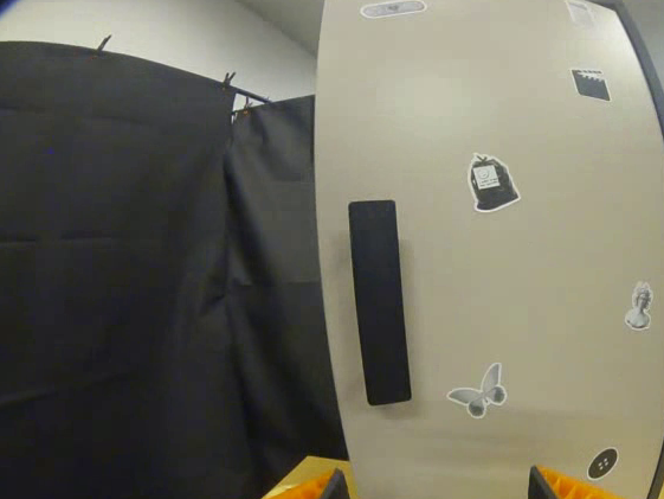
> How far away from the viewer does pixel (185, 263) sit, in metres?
0.951 metres or so.
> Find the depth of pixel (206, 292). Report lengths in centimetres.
Roughly 94.9 centimetres.
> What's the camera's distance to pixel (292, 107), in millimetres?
1156 millimetres or so.
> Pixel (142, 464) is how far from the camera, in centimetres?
Roughly 67.7 centimetres from the viewpoint.
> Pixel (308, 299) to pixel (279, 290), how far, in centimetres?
Approximately 7.9 centimetres.
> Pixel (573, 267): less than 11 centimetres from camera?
No.
